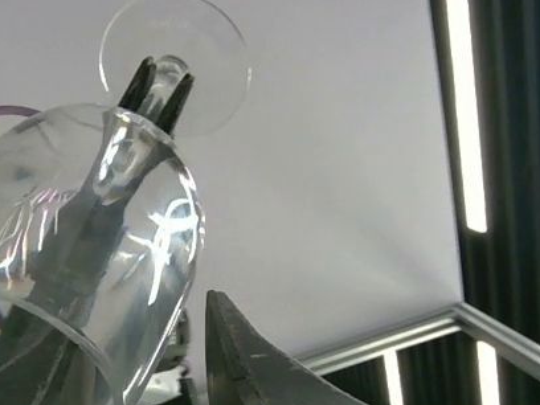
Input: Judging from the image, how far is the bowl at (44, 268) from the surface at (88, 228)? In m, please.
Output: The distance separating the bowl at (44, 268) and the surface at (88, 228) is roughly 0.016 metres.
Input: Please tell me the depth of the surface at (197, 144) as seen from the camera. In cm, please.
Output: The depth of the surface at (197, 144) is 81.1 centimetres.
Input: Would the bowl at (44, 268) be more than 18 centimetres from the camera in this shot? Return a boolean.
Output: False
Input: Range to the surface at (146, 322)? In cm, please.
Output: The surface at (146, 322) is at a depth of 13.4 centimetres.
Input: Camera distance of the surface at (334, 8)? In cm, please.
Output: The surface at (334, 8) appears at a camera distance of 83.3 centimetres.
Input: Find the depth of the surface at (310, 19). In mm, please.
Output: The camera is separated from the surface at (310, 19) by 825 millimetres.
